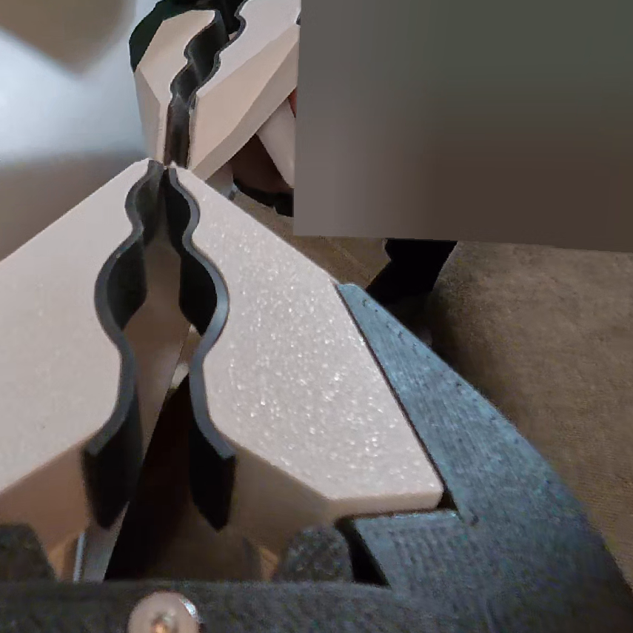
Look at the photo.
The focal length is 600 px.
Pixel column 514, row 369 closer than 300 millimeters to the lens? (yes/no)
Yes.
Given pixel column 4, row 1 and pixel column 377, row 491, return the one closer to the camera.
pixel column 377, row 491
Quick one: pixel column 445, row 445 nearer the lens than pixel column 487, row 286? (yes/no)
Yes.
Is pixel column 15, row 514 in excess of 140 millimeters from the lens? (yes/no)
No.
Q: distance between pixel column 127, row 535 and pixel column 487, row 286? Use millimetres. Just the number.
138
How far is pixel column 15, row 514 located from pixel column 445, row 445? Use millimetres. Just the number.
50
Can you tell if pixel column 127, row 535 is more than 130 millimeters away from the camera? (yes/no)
Yes.
